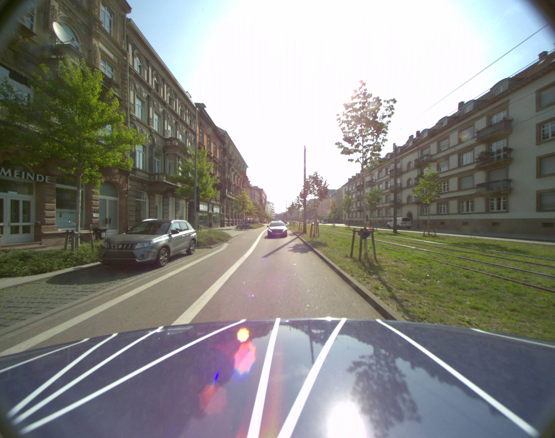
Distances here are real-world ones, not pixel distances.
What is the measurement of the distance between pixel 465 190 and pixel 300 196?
21549 mm

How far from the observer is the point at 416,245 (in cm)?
1241

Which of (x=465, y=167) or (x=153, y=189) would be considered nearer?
(x=153, y=189)

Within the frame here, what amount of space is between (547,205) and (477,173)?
7678 mm

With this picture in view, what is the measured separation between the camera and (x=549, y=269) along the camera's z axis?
653 cm

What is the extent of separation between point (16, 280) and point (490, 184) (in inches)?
1426

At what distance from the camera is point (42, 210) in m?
9.43

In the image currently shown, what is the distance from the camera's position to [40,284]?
485cm

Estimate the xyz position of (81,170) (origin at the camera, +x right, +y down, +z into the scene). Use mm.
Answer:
(-7356, -1884, 7262)

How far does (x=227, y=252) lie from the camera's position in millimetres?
10804

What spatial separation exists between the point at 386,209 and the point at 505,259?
4042cm

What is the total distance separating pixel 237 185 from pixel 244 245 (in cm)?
3990

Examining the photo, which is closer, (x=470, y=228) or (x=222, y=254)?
(x=222, y=254)

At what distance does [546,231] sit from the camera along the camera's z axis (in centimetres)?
1769

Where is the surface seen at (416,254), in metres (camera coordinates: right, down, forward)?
(6.60, 1.60, 9.32)

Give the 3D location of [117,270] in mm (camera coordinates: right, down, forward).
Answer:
(-5484, 1679, 6634)

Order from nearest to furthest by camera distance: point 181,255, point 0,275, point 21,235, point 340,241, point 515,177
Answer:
point 0,275 < point 181,255 < point 21,235 < point 340,241 < point 515,177

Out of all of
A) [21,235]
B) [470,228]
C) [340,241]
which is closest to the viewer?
[21,235]

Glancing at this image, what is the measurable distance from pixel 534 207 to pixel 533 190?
5.19ft

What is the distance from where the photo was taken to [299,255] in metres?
9.24

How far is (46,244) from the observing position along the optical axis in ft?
31.4

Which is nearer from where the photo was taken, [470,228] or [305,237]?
[305,237]

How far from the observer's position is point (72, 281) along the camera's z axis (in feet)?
17.8
